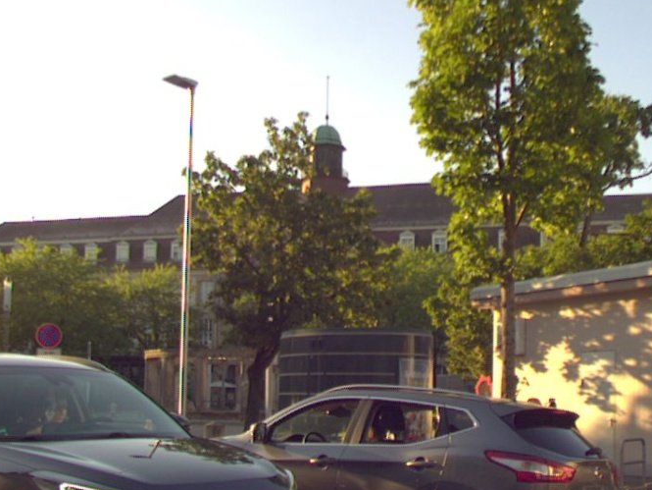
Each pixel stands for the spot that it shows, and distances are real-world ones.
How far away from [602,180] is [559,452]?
5.84 metres

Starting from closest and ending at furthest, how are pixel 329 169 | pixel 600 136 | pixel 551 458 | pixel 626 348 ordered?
pixel 551 458 → pixel 600 136 → pixel 626 348 → pixel 329 169

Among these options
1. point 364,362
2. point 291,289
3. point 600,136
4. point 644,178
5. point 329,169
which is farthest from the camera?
point 644,178

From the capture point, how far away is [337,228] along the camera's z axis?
2098 cm

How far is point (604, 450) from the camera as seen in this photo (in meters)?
7.39

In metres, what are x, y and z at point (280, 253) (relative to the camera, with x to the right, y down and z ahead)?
(-1.02, 0.21, 22.11)

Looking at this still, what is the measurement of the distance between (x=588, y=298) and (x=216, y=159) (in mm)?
8861

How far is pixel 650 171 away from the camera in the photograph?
27423mm

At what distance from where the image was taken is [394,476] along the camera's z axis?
732cm

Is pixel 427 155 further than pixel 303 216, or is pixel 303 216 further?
pixel 303 216

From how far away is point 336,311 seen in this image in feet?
75.4

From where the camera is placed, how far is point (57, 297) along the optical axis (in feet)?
251

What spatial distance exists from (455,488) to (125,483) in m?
3.05

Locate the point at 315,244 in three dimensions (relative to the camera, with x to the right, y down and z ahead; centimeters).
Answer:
(-23, -1, 2123)

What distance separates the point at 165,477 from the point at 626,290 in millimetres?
15573

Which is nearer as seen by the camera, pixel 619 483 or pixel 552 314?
pixel 619 483

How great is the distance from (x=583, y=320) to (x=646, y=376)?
2.03 metres

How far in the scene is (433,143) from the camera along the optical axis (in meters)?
11.3

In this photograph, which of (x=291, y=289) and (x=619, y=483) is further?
(x=291, y=289)

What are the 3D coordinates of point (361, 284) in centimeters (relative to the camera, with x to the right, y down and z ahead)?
(85, 93, 2372)

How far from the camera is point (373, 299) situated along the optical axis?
940 inches

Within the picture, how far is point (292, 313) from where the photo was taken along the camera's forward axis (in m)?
21.7

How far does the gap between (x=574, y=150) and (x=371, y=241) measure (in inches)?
448
